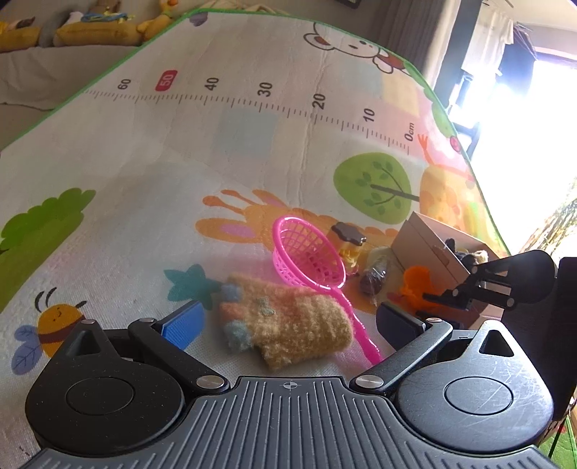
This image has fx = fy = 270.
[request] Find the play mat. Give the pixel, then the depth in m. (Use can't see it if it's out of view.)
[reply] (216,144), 0.425m
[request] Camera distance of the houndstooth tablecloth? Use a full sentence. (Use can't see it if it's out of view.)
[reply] can't see it
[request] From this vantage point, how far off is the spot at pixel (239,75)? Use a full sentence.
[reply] The spot at pixel (239,75) appears at a camera distance of 0.434m.
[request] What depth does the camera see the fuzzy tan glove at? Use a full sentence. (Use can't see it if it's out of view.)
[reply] The scene depth at the fuzzy tan glove is 0.177m.
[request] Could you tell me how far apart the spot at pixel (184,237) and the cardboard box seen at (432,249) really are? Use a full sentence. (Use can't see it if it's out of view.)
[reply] The 3D distance between the spot at pixel (184,237) and the cardboard box seen at (432,249) comes to 0.282m.
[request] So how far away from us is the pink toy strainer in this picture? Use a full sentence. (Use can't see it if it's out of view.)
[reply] The z-distance from the camera to the pink toy strainer is 0.260m.
